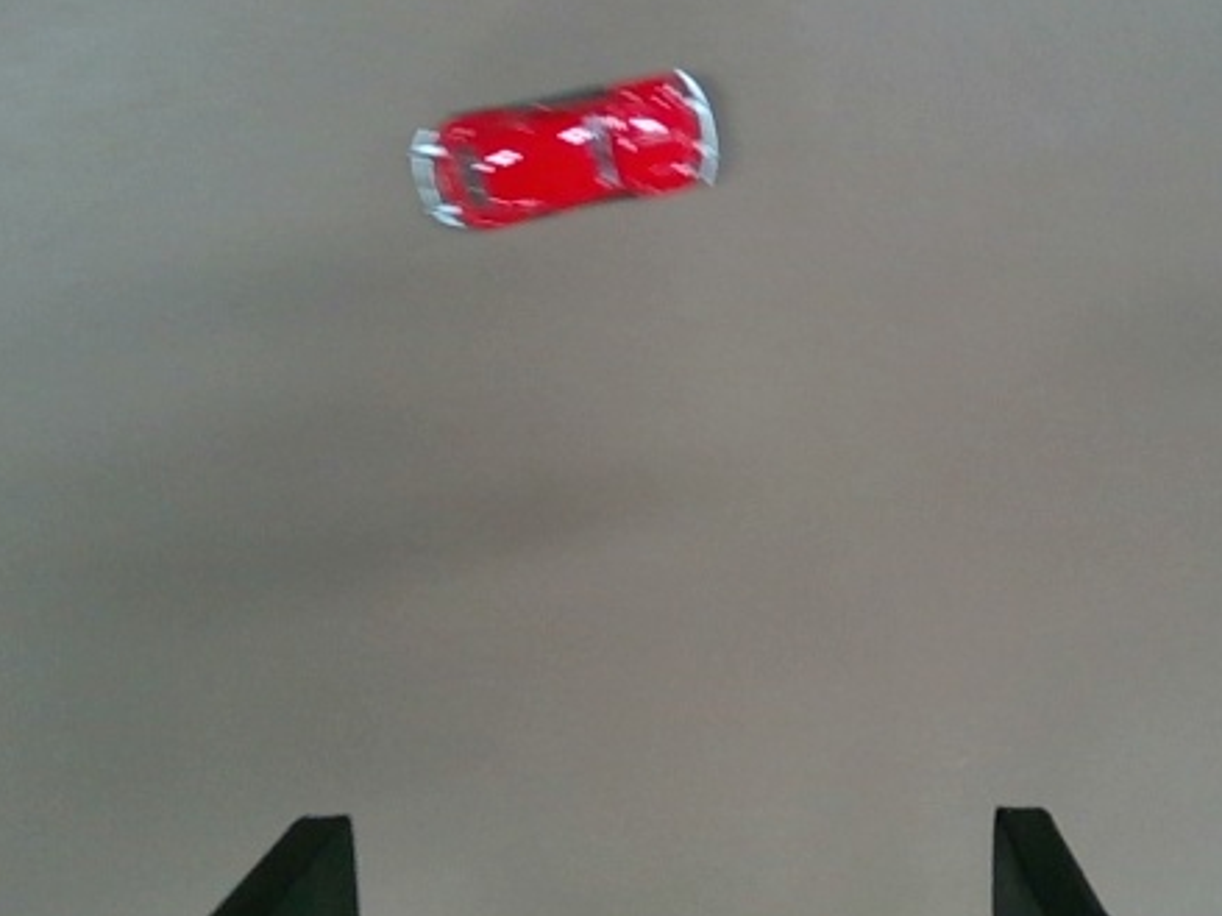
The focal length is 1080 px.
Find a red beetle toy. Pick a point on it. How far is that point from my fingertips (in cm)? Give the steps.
Where the fingertips would meet: at (681, 832), depth ~ 16.4 cm
Red beetle toy: at (566, 151), depth ~ 42.0 cm
Ahead = object depth - fingertip depth = 42.0 - 16.4 = 25.6 cm
Right of the fingertips ~ -6.1 cm
Down from the fingertips ~ -16.8 cm
Distance = sqrt(ahead**2 + right**2 + down**2) = sqrt(25.6**2 + (-6.1)**2 + (-16.8)**2) = 31.2 cm
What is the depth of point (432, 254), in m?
0.45
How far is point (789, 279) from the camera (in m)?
0.47
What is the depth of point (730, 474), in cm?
49.6
